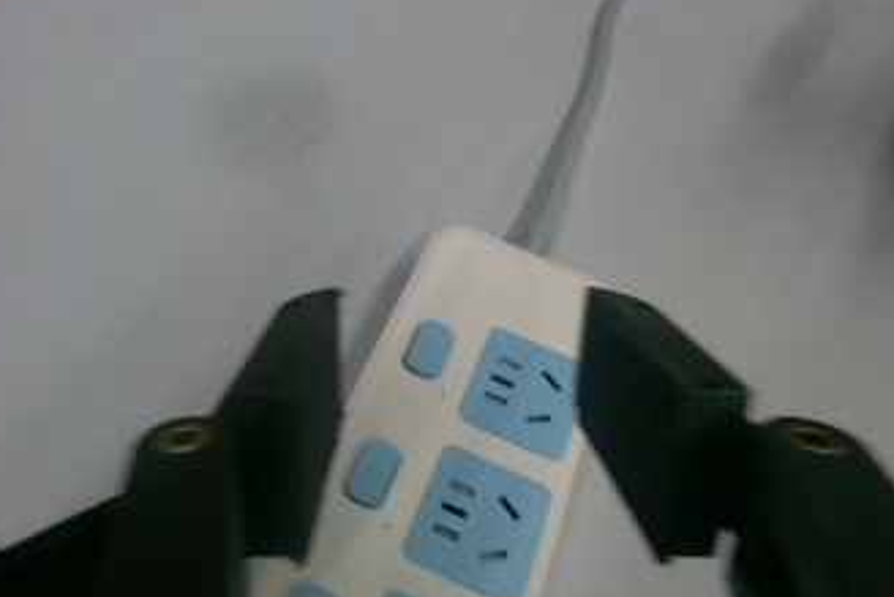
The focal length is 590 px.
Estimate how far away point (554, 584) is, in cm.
18.7
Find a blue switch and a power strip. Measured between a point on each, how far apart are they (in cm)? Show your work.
Blue switch: at (426, 355), depth ≈ 18.8 cm
Power strip: at (459, 448), depth ≈ 17.6 cm
Difference across the image ≈ 2.8 cm
Depth difference = 18.8 - 17.6 = 1.2 cm
Total distance = √(difference across the image² + depth difference²) = √(2.8² + 1.2²) = 3.0 cm
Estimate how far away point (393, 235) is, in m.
0.240
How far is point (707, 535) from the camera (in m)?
0.075
